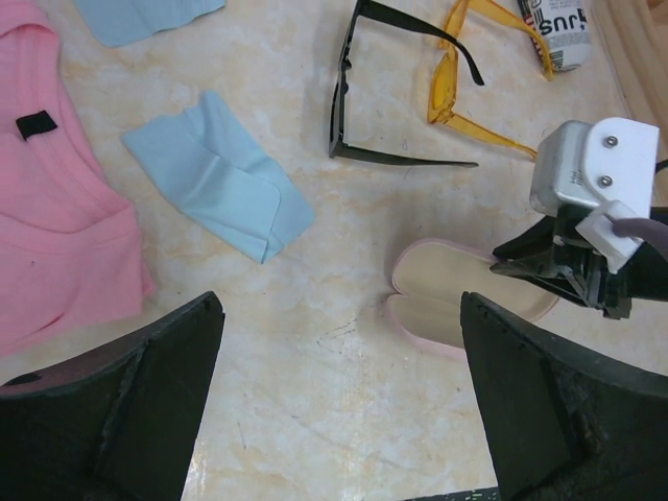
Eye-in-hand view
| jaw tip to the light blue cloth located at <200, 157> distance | 21.6 cm |
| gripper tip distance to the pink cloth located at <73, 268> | 19.8 cm |
